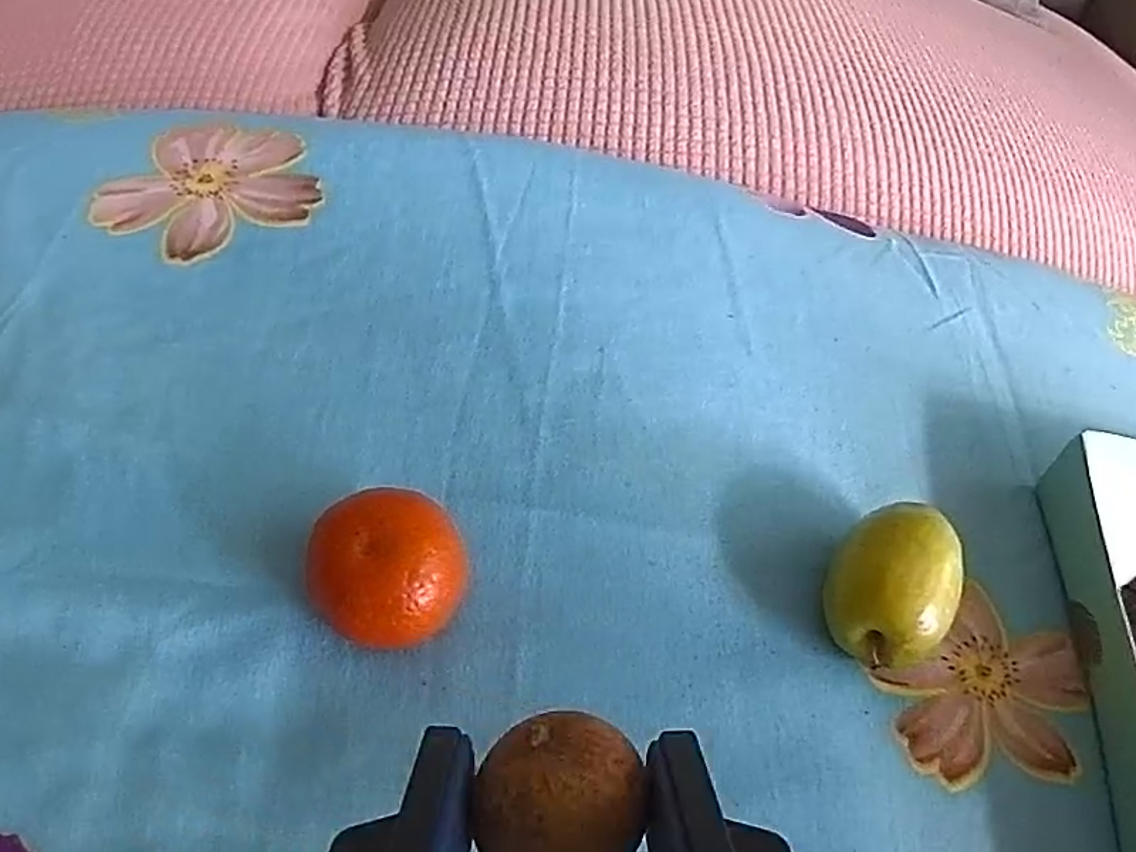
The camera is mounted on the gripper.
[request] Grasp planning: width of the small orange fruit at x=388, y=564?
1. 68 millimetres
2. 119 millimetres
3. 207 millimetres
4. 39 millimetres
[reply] 4.
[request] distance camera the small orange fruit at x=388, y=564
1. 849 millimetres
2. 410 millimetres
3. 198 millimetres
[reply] 3.
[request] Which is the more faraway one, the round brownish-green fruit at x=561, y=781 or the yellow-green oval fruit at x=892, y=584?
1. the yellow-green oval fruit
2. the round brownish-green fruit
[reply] 1.
